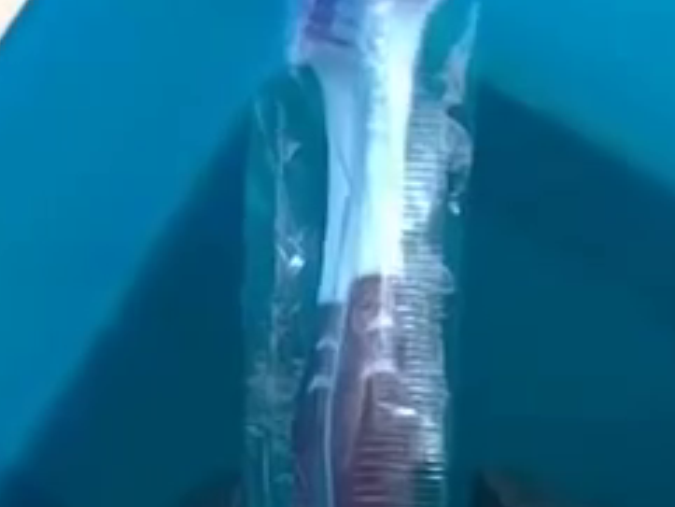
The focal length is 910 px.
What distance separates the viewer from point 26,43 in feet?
0.33

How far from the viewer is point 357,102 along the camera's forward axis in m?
0.10

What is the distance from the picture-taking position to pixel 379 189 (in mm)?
97

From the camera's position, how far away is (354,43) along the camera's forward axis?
0.10 m

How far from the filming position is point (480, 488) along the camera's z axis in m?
0.10

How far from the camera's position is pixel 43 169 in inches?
4.03

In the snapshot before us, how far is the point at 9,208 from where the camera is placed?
0.10m
